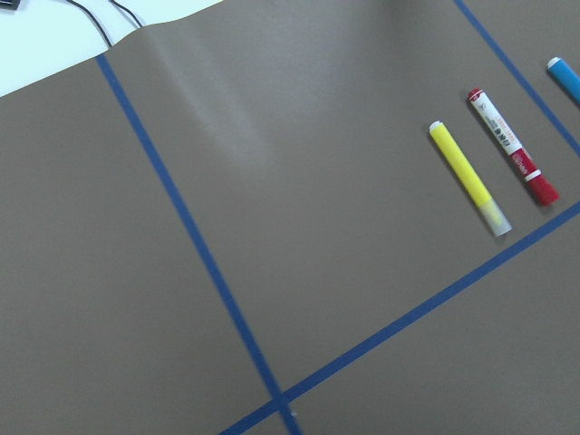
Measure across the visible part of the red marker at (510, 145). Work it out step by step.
Physical size ≈ 14.5 cm
Edges: (471, 91), (552, 202)
Apparent size = sqrt((552 - 471)^2 + (202 - 91)^2) = 137 px
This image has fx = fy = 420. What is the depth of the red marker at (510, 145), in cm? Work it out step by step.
Depth = focal length * physical size / apparent size = 420 * 14.5 / 137 = 44.5 cm
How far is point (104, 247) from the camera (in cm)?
40.1
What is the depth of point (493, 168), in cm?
44.7
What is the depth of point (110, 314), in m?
0.385
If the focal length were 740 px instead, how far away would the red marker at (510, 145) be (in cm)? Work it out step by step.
Depth = focal length * physical size / apparent size = 740 * 14.5 / 137 = 78.3 cm
